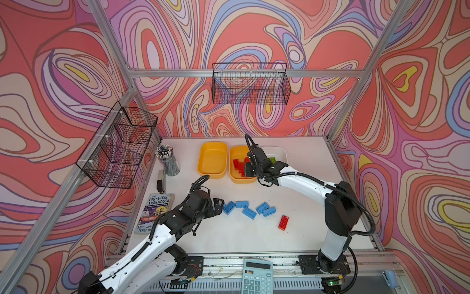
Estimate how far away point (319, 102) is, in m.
1.088
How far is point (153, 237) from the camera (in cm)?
49.6
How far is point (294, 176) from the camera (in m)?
0.587
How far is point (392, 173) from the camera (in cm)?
77.1
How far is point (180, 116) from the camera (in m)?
1.160
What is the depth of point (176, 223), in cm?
54.0
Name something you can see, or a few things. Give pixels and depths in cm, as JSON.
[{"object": "cup of pencils", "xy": [164, 153], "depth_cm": 91.5}, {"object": "teal desk calculator", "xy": [257, 274], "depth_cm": 70.8}]
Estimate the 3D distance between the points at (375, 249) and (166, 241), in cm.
89.8
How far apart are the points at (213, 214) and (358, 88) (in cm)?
100.7
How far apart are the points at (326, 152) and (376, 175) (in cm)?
35.4
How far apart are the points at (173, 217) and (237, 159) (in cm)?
58.8
